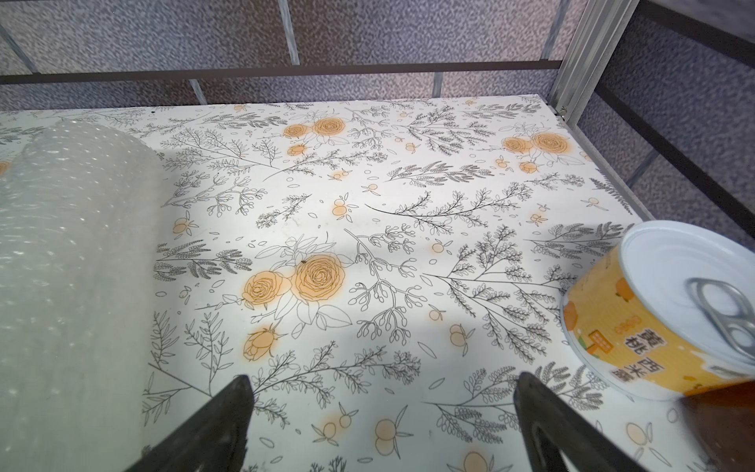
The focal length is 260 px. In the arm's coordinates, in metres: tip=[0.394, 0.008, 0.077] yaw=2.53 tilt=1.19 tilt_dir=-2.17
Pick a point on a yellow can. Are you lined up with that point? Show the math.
Yellow can: pixel (641, 331)
Where the gripper would land if it went straight down: (384, 421)
Offset right in the picture ≈ 0.127 m
Offset up in the picture ≈ 0.030 m
Picture right, in the arm's axes = (cos(yaw), sin(yaw)) = (cos(2.53), sin(2.53)) = (-0.819, 0.574)
Picture up, in the arm's axes = (-sin(yaw), cos(yaw)) = (-0.574, -0.819)
Move = offset right * picture right + offset up * picture up = 0.127 * (-0.819, 0.574) + 0.030 * (-0.574, -0.819) = (-0.121, 0.048) m
New position = tip + move = (0.394, 0.008) + (-0.121, 0.048) = (0.273, 0.056) m
Distance to move = sqrt((-0.121)^2 + 0.048^2) = 0.130 m
Lined up (within 0.02 m)? 0.130 >= 0.02, so no
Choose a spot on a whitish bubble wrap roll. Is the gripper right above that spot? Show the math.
Whitish bubble wrap roll: pixel (80, 182)
Where the gripper would land if it went straight down: (384, 421)
Offset right in the picture ≈ -0.195 m
Offset up in the picture ≈ 0.110 m
Picture right, in the arm's axes = (cos(yaw), sin(yaw)) = (cos(2.53), sin(2.53)) = (-0.819, 0.574)
Picture up, in the arm's axes = (-sin(yaw), cos(yaw)) = (-0.574, -0.819)
Move = offset right * picture right + offset up * picture up = -0.195 * (-0.819, 0.574) + 0.110 * (-0.574, -0.819) = (0.097, -0.202) m
New position = tip + move = (0.394, 0.008) + (0.097, -0.202) = (0.491, -0.194) m
Distance to move = sqrt(0.097^2 + (-0.202)^2) = 0.224 m
Lined up (within 0.02 m)? 0.224 >= 0.02, so no
